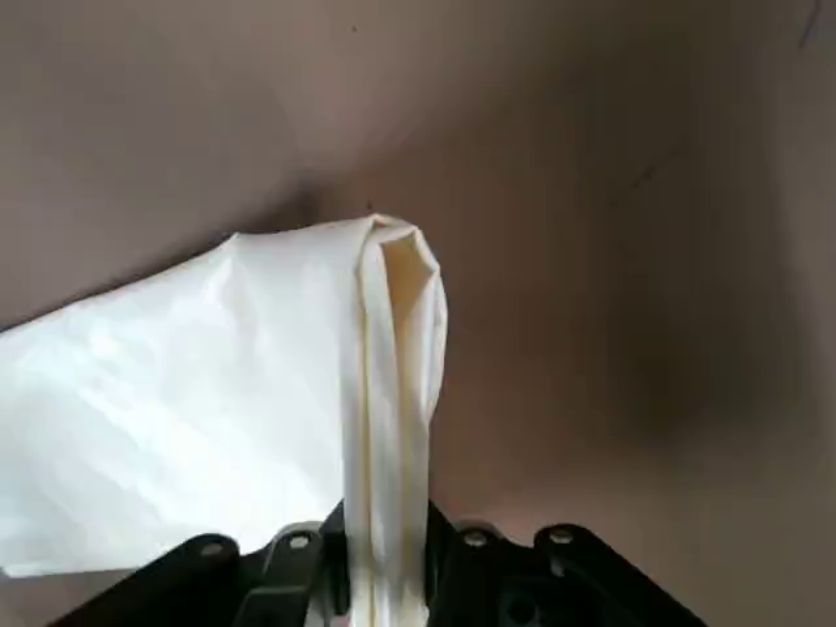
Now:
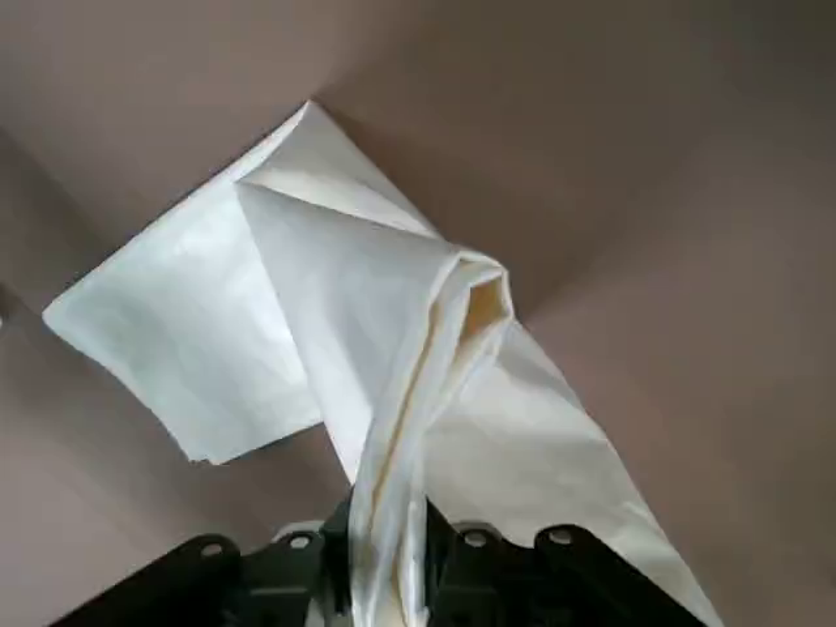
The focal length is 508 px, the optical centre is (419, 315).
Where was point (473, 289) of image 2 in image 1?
moved
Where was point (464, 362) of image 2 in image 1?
moved
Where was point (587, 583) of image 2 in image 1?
on the gripper
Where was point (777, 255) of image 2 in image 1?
hidden
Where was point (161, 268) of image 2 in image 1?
out of view
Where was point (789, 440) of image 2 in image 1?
out of view
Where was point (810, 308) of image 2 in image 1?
out of view
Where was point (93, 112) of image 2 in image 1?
out of view
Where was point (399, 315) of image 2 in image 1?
moved
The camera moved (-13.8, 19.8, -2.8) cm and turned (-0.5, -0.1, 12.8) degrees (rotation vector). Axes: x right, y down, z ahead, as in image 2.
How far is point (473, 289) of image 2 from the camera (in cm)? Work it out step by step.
Same point in image 1: it moved, so can't triangulate
Depth ≈ 12.8 cm
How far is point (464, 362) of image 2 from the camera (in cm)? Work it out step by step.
Same point in image 1: it moved, so can't triangulate
Depth ≈ 13.9 cm
